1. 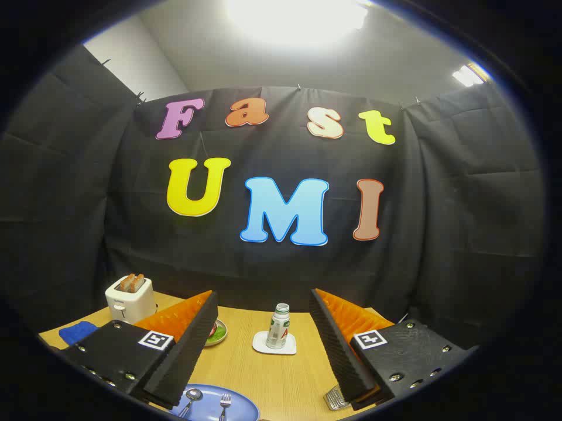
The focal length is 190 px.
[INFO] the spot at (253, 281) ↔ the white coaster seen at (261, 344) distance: 0.312 metres
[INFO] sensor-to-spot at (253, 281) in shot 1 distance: 0.734 metres
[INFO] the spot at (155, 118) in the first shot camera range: 0.780 metres
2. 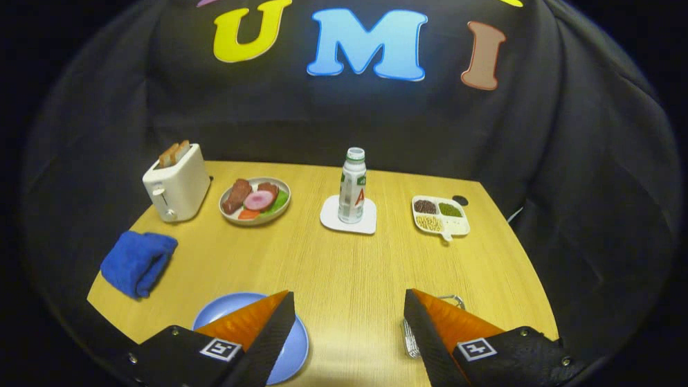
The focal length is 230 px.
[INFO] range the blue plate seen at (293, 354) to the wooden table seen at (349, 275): 0.211 metres
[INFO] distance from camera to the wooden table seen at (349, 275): 0.420 metres
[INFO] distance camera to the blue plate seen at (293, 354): 0.256 metres
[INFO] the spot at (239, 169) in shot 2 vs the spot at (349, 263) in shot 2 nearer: the spot at (349, 263) in shot 2
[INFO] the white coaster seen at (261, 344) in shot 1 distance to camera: 0.471 metres
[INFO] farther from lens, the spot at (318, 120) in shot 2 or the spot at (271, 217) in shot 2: the spot at (318, 120) in shot 2
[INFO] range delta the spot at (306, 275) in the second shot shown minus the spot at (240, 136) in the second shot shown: -0.339 metres
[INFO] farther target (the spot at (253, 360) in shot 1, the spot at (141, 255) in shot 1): the spot at (141, 255) in shot 1
